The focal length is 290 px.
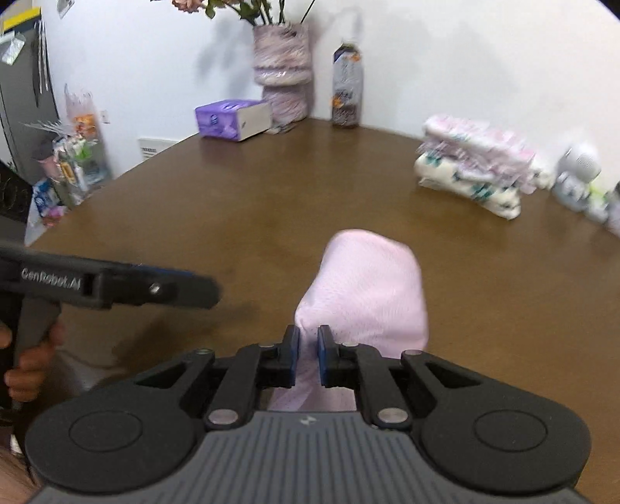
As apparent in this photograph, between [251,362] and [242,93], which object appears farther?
[242,93]

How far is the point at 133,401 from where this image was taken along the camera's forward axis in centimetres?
5.5

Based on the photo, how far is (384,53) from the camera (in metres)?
0.496

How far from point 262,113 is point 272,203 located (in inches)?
11.72

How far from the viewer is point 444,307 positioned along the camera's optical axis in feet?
0.798

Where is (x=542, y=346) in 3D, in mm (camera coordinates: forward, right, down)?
(201, 222, 80)

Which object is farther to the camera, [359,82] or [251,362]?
[359,82]

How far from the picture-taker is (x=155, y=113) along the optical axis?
0.965m

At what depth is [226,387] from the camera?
0.234 ft

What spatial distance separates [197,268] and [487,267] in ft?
1.023

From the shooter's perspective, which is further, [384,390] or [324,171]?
[324,171]

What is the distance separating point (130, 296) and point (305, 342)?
0.308 feet

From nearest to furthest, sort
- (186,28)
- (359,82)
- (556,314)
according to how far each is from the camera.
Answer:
(556,314), (359,82), (186,28)

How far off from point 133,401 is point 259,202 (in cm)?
33.3

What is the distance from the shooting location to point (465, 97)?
472mm

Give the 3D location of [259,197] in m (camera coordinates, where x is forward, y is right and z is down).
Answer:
(0.376, -0.068, -0.086)

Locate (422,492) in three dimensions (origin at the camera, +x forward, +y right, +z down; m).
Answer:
(0.033, 0.018, 0.037)

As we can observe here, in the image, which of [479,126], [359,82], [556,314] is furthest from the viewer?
[359,82]

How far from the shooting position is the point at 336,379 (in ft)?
0.312

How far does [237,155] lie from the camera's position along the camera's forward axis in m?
0.486

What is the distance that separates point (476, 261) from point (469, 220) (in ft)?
0.277

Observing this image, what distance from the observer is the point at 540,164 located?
1.491 ft

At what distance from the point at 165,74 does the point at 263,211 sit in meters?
0.919
